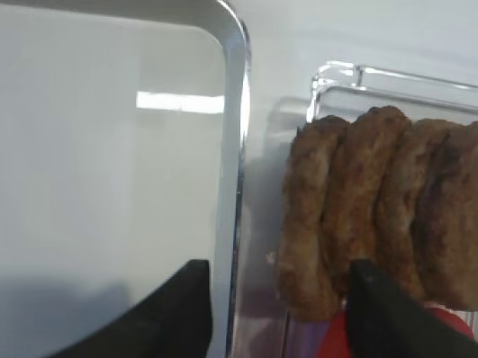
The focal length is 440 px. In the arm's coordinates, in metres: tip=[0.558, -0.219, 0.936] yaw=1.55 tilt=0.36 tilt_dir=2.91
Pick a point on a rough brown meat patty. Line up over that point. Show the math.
Rough brown meat patty: at (309, 296)
Where the gripper would land: (272, 269)
Offset right in the image ≈ 0.014 m
Offset up in the image ≈ -0.011 m
Image right, in the arm's axes = (cos(yaw), sin(yaw)) = (cos(1.55), sin(1.55)) = (0.021, 1.000)
Image up, in the arm's axes = (-sin(yaw), cos(yaw)) = (-1.000, 0.021)
Move = offset right * image right + offset up * image up = 0.014 * (0.021, 1.000) + (-0.011) * (-1.000, 0.021) = (0.011, 0.014) m
Goal = tip + move = (0.558, -0.219) + (0.011, 0.014) = (0.569, -0.205) m
Length of the move = sqrt(0.011^2 + 0.014^2) = 0.018 m
Lined up already (within 0.02 m)? 0.018 < 0.02, so yes
